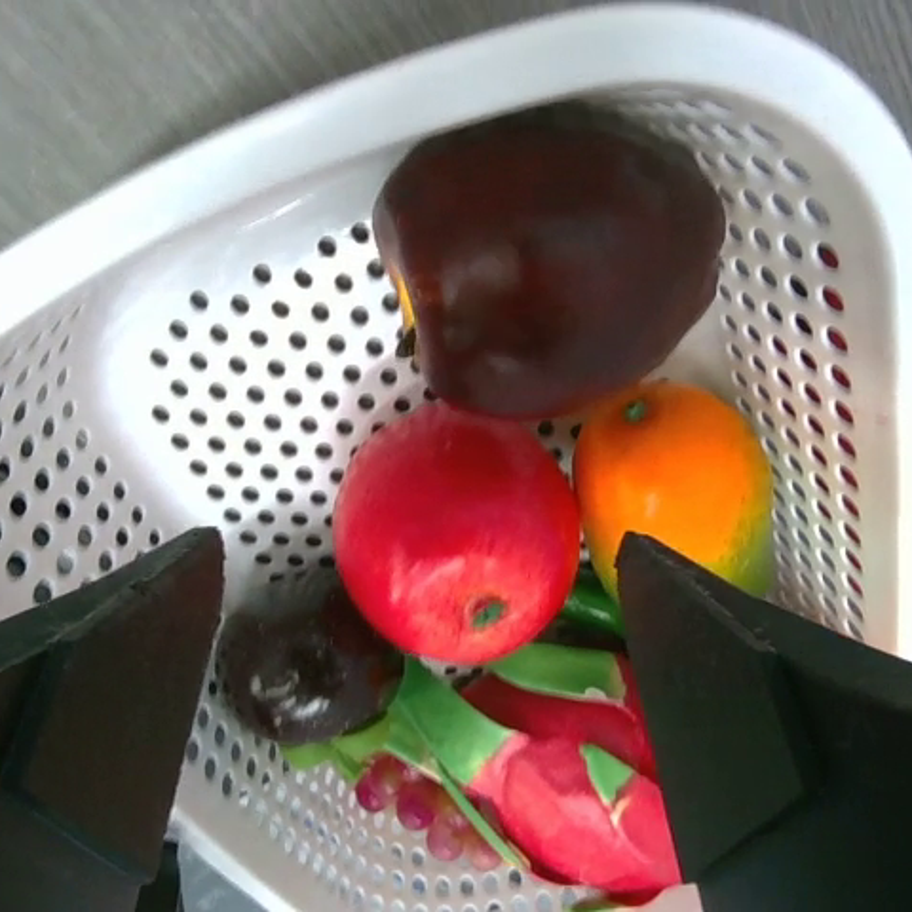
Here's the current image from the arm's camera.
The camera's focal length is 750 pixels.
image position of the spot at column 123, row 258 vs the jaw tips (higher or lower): higher
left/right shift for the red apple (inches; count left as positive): -0.4
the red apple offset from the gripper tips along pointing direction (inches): 1.4
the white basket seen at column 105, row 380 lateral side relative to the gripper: left
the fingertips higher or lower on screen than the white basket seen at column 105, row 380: lower
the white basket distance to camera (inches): 9.2
